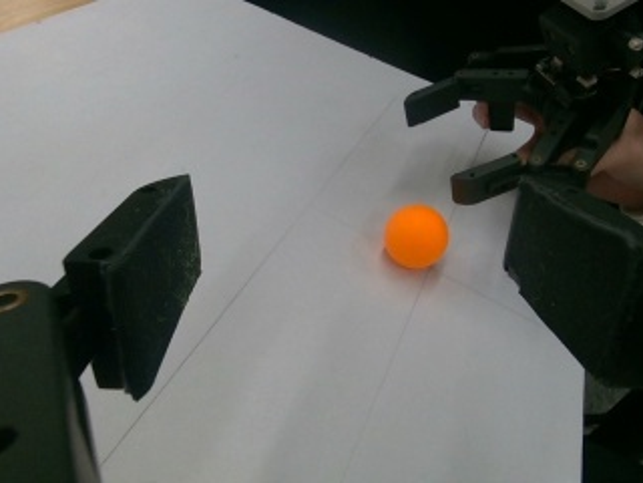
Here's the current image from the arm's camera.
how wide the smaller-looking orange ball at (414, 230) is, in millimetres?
37 millimetres.
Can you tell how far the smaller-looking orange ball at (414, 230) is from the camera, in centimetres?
26.1 centimetres.
